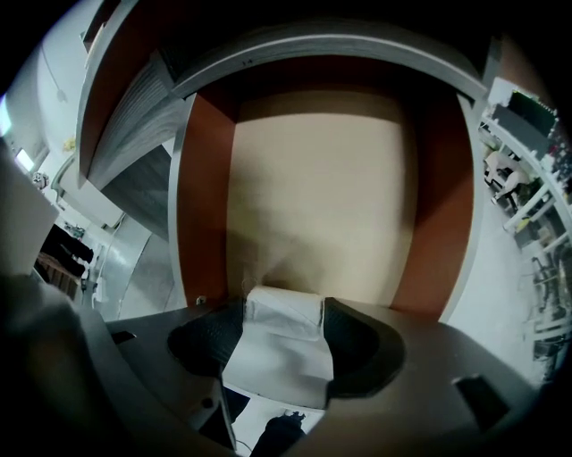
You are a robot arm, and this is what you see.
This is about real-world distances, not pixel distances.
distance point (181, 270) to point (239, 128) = 13.1 cm.
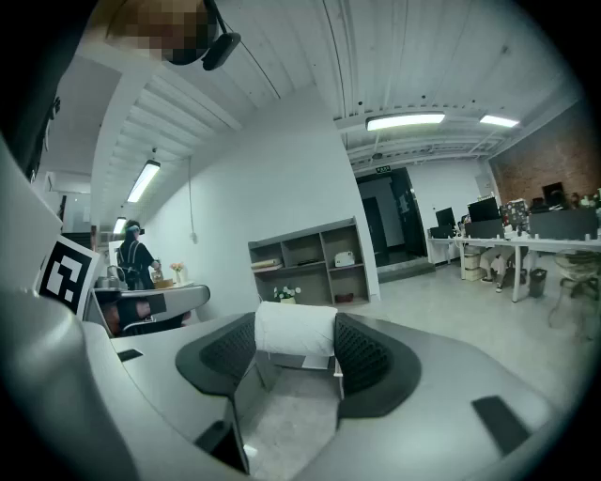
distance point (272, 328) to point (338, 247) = 97.8 cm.
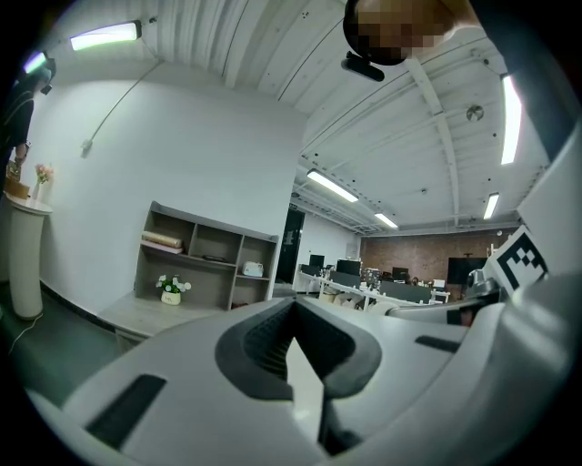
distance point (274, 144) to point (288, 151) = 15.6 cm.
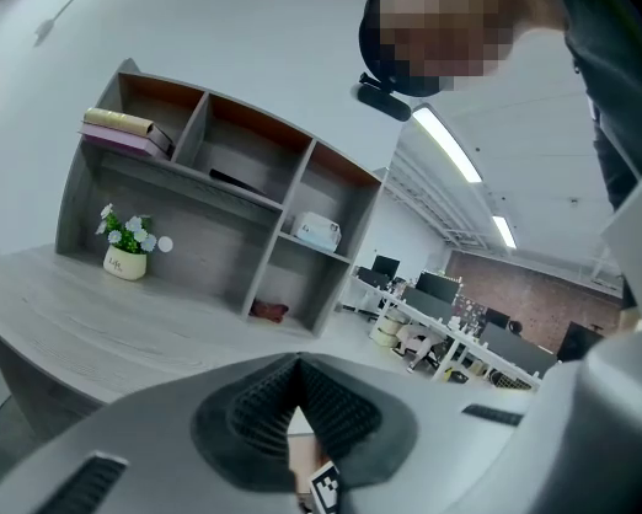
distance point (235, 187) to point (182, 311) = 32.7 cm.
